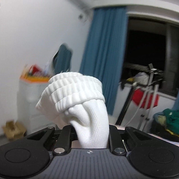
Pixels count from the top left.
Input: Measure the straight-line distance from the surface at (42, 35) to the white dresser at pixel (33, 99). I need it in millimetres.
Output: Best guess: 1026 mm.
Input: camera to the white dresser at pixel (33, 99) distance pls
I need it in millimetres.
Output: The camera is 1028 mm from the white dresser at pixel (33, 99).
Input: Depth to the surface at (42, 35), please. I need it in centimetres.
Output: 134.7 cm.
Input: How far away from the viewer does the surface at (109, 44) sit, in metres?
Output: Approximately 2.009 m.
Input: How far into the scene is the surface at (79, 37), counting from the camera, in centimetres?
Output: 200.1 cm from the camera.
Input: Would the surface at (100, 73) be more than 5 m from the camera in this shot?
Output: nope
